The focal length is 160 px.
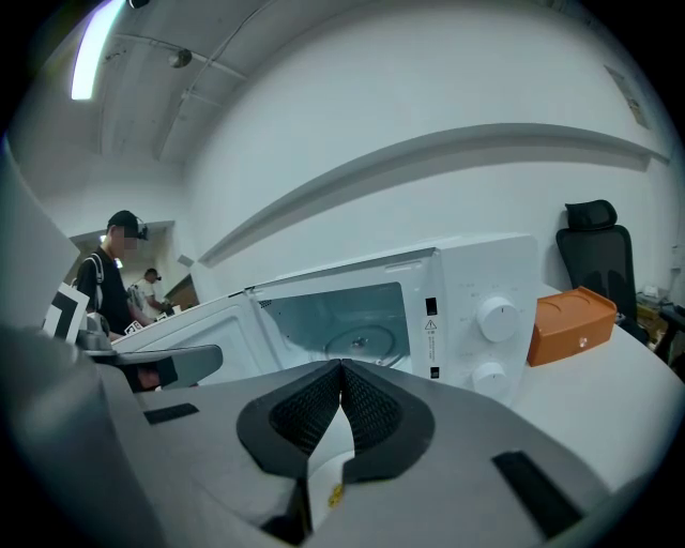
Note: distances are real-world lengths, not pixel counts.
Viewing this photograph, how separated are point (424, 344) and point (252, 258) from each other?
5.209 ft

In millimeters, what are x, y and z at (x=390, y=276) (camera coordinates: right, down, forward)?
(56, 0, 189)

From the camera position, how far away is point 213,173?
1.223 metres

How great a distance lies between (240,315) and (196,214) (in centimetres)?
219.3

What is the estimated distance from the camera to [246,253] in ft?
4.700

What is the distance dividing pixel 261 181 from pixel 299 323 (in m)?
1.099

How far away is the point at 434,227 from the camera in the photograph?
78.9cm

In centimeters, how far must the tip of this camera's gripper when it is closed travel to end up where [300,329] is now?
36.5

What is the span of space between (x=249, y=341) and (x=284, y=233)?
105.5 centimetres

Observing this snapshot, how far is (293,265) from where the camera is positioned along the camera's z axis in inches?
48.38

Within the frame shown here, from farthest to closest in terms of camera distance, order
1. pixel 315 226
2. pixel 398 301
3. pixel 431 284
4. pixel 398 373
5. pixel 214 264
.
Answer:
pixel 214 264 → pixel 315 226 → pixel 398 301 → pixel 431 284 → pixel 398 373

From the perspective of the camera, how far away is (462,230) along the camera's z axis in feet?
2.391

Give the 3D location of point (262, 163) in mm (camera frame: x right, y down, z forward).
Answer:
(-580, -820, 959)

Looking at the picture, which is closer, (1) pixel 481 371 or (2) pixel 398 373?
(2) pixel 398 373

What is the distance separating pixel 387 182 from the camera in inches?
32.35

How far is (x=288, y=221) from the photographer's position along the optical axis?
1151 mm

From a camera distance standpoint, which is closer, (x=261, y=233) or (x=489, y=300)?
(x=489, y=300)

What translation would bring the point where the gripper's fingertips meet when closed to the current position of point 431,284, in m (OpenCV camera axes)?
(0.107, -0.044, 0.063)

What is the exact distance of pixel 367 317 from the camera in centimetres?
51.0

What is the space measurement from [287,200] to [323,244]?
0.402m

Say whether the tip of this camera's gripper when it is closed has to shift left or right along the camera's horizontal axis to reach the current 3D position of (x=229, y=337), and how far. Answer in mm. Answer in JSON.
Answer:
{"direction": "left", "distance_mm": 206}

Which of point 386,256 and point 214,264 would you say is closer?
point 386,256

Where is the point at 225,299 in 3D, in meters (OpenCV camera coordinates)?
(-0.216, 0.041, 0.258)

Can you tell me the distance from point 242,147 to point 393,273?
5.310 feet

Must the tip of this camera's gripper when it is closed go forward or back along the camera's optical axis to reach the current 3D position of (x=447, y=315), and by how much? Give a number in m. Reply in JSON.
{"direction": "forward", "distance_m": 0.034}

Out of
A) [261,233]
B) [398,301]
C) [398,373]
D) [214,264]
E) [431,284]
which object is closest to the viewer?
[398,373]

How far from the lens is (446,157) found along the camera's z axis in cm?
66.0
